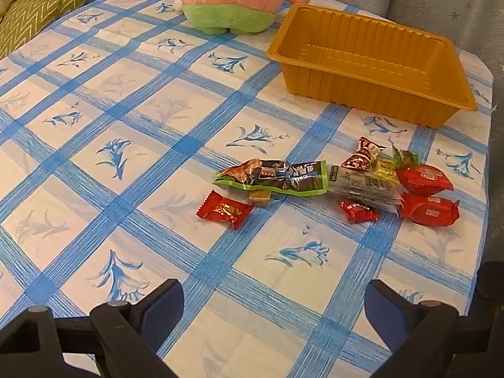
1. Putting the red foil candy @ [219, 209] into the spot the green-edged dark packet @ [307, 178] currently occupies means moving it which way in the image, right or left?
right
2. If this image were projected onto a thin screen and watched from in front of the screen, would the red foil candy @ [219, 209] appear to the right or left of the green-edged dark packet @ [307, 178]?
left
